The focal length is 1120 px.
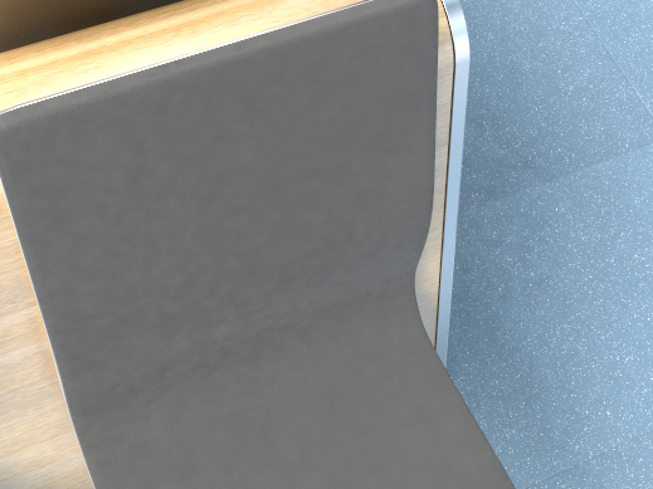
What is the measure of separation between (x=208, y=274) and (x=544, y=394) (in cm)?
88

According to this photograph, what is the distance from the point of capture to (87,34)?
1.25m

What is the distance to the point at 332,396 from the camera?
1.51 metres

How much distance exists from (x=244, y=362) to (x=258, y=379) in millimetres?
32

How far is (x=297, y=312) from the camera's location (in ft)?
4.79

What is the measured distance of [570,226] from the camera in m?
2.12

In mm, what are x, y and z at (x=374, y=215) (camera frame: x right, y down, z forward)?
(58, -35, 1353)

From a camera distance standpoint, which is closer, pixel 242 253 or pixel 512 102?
pixel 242 253

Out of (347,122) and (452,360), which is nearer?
(347,122)

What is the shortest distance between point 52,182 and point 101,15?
38 cm

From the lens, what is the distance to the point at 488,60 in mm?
2264

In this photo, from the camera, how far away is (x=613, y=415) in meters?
1.97

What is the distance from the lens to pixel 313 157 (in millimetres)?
1247

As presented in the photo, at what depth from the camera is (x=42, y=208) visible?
44.2 inches

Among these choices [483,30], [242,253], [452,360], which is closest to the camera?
[242,253]

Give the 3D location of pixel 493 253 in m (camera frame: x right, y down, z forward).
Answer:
(0.31, 0.02, 2.08)

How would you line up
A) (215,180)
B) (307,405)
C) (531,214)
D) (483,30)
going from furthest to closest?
(483,30), (531,214), (307,405), (215,180)

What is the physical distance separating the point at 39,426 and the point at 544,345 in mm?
941

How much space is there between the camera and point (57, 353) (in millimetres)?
1268

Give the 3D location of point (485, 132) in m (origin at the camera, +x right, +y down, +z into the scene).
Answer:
(0.31, -0.22, 2.19)

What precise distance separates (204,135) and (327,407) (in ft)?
1.63

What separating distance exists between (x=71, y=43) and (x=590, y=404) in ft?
3.80

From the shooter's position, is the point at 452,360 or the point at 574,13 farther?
the point at 574,13
